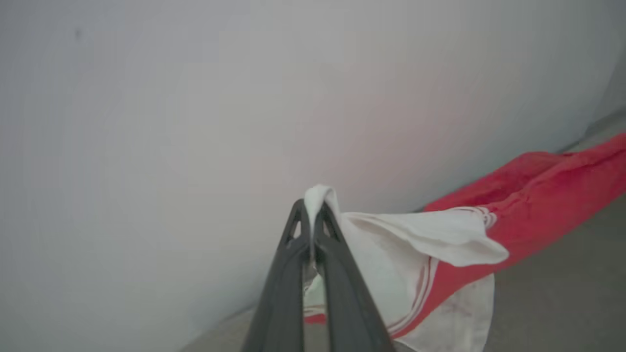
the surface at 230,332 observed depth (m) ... 0.358
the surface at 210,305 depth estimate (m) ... 0.425
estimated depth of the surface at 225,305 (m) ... 0.427
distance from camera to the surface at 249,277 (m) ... 0.413
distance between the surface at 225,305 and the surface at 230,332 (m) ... 0.076
